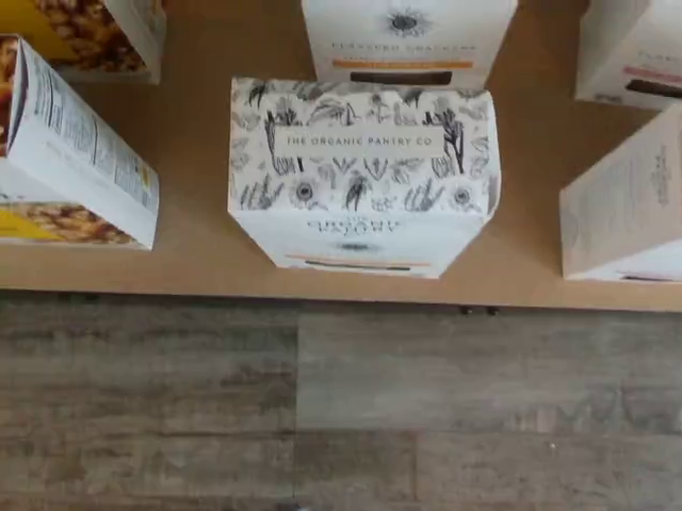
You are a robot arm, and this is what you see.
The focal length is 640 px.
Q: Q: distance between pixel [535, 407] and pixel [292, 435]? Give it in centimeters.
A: About 19.8 cm.
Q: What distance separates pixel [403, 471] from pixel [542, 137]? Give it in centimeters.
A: Looks like 28.1 cm.
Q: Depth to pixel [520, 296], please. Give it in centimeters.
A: Estimated at 46.7 cm.
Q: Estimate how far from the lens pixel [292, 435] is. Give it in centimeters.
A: The camera is 52.1 cm from pixel [292, 435].
